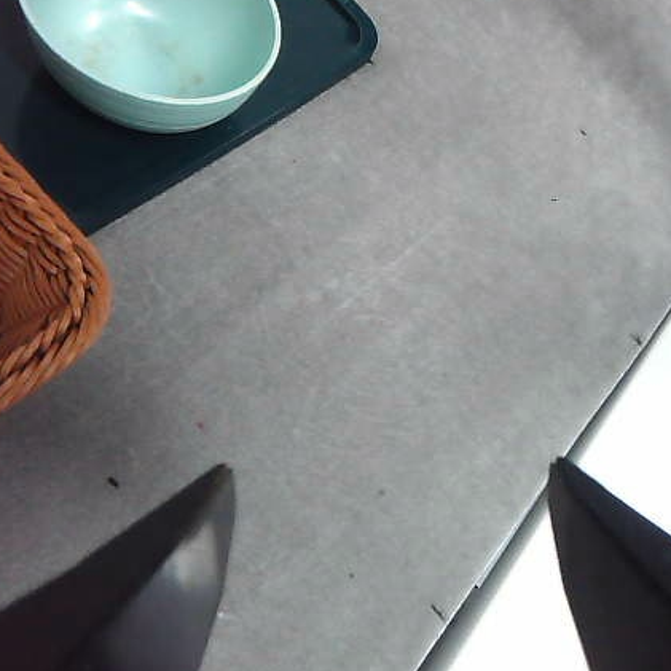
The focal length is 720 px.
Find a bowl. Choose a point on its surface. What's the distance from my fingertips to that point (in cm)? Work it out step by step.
Where the fingertips would meet: at (400, 482), depth ≈ 12.3 cm
Bowl: at (147, 21), depth ≈ 40.0 cm
Forward = object depth − fingertip depth = 40.0 − 12.3 = 27.7 cm
Right of the fingertips ≈ -13.7 cm
Down from the fingertips ≈ -18.8 cm
Distance = √(forward² + right² + down²) = √(27.7² + (-13.7)² + (-18.8)²) = 36.2 cm
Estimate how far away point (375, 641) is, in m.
0.325
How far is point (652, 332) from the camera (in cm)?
47.4
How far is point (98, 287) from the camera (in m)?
0.275
